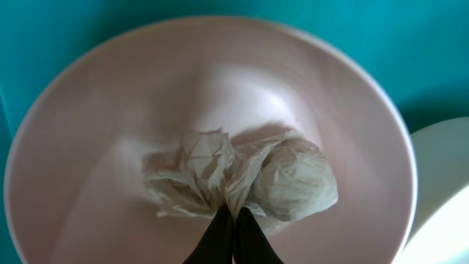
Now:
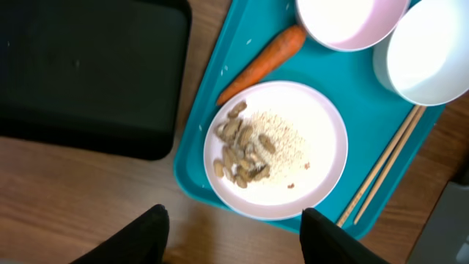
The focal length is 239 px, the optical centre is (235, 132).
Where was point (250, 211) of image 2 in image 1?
out of view
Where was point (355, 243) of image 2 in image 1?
on the gripper
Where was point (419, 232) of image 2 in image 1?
out of view
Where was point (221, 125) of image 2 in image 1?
out of view
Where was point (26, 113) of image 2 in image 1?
out of view
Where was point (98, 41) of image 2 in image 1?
out of view
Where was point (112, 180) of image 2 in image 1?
out of view
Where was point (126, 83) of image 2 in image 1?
out of view
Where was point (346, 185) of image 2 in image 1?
out of view
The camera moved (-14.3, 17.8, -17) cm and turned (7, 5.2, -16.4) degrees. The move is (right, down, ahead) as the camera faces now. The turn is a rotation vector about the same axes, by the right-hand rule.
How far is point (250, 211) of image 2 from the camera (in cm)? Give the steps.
Same point in image 1: out of view, so can't triangulate
Depth by eye ≈ 32.4 cm
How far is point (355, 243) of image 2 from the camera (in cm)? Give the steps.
Same point in image 1: it moves with the camera, so can't triangulate
Depth by eye ≈ 6.5 cm
